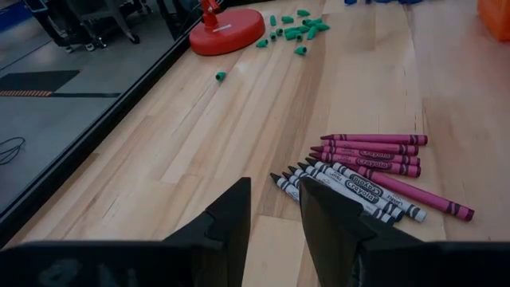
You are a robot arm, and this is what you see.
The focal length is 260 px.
Q1. What planar nudge makes the fingers point straight at the grey-white paper-wrapped crayon at x=415, y=212?
A1. 104 millimetres right, then 53 millimetres down

Q2. Range to the grey-white paper-wrapped crayon at x=415, y=212?
A2. about 184 millimetres

Q3. is the crayon group at x=360, y=155 more right than the gripper fingers
A3. yes

Q4. Where along the depth axis is the crayon group at x=360, y=155, counting from the camera?
A4. about 230 millimetres

